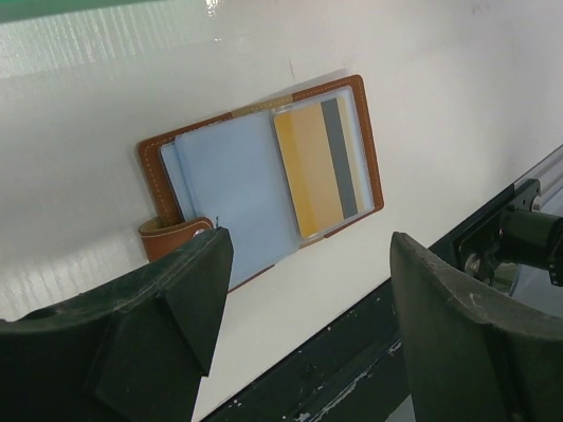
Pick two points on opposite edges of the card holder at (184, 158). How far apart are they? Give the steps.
Real size ~ 9.8 cm
Edge pixels: (235, 110), (283, 255)
Apparent size = sqrt((283 - 235)**2 + (255 - 110)**2) = 153 px
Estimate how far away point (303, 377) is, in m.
0.314
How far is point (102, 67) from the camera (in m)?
0.196
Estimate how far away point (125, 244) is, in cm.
21.4
